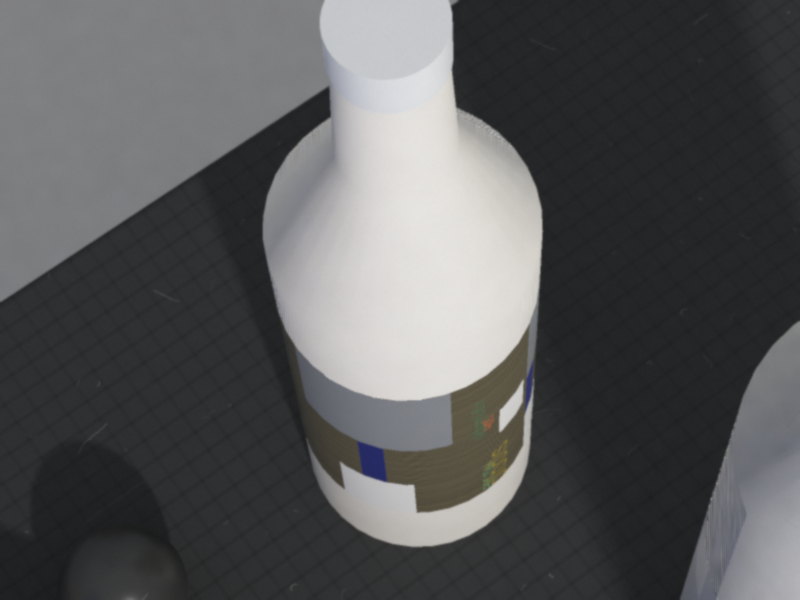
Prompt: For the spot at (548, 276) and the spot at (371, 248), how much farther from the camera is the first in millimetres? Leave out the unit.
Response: 234

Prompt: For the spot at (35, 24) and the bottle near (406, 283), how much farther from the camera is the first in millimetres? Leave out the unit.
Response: 973

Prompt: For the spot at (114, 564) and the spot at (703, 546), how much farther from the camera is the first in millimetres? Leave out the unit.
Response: 113

